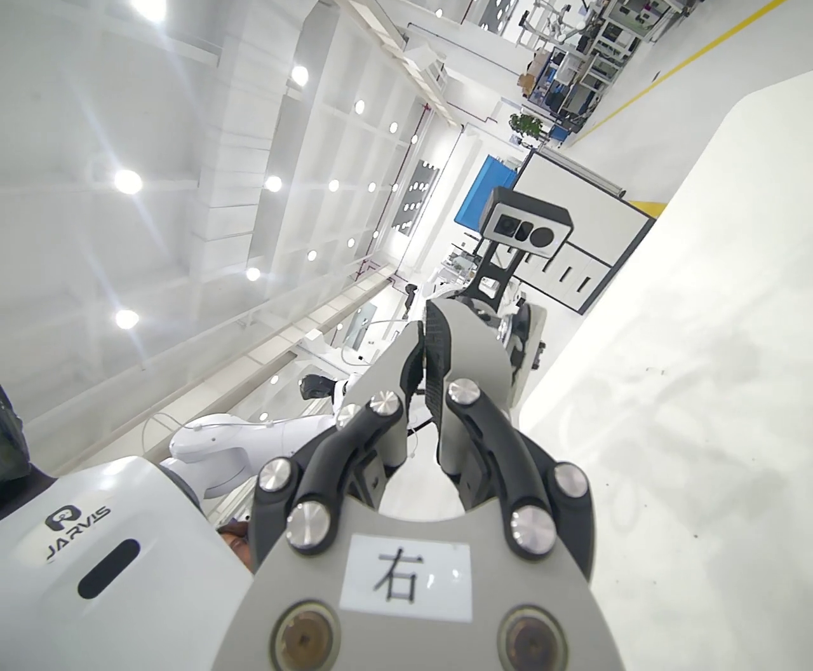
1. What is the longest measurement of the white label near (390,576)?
~0.8 inches
